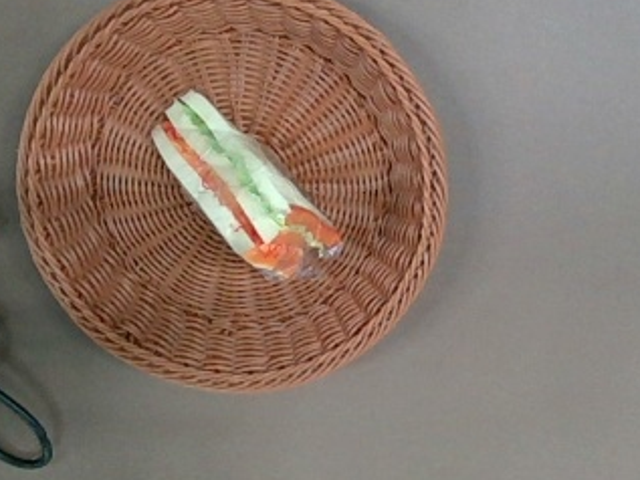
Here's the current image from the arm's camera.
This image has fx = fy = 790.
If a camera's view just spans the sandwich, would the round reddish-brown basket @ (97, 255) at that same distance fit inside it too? no
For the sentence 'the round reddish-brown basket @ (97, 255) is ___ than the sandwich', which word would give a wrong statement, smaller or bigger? smaller
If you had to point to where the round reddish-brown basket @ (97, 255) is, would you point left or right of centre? left
